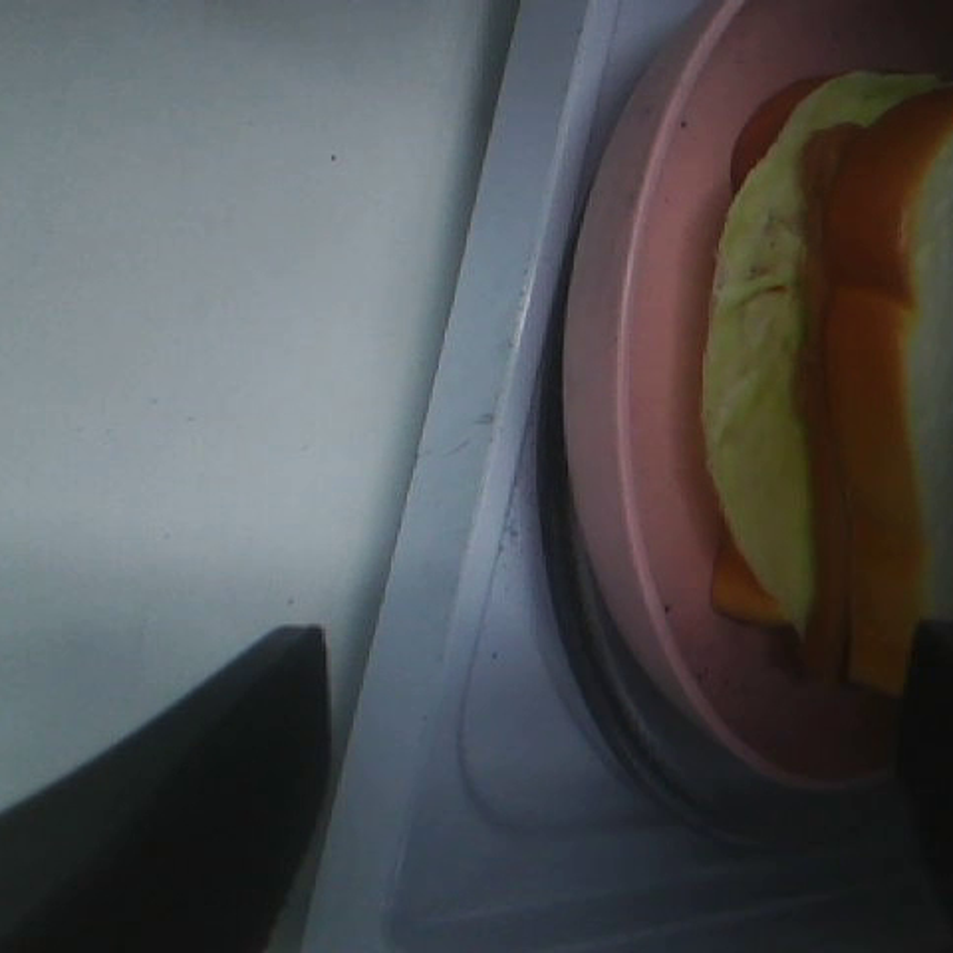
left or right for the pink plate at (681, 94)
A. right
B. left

A. right

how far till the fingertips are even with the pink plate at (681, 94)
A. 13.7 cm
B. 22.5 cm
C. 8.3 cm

C. 8.3 cm

